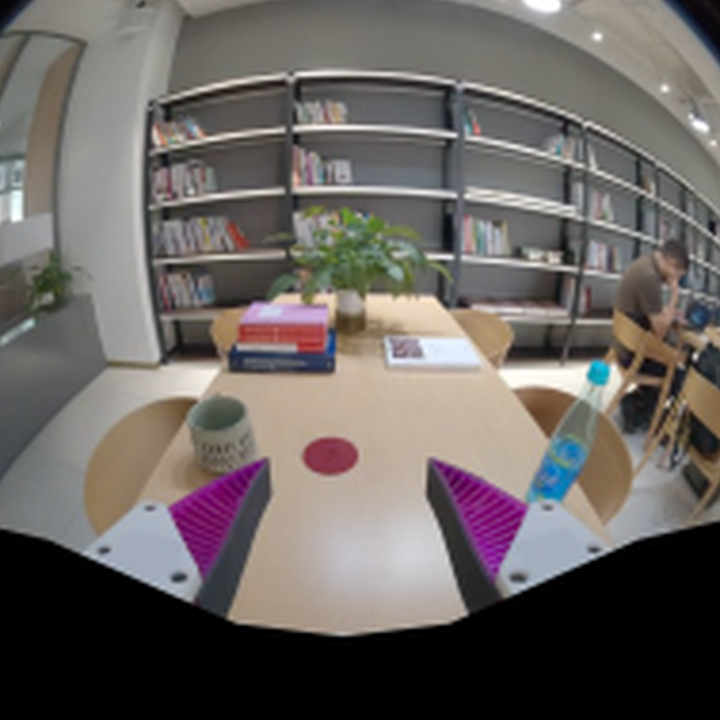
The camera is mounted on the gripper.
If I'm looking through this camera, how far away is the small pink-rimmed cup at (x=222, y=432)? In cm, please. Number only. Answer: 42.3
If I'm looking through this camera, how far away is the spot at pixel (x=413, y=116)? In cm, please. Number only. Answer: 185.9
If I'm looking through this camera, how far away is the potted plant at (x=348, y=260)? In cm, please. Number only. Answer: 83.2
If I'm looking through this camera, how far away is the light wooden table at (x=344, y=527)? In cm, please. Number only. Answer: 39.6
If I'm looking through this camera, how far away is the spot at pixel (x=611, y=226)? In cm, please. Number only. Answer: 194.9
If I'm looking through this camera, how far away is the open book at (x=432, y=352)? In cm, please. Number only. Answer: 84.4
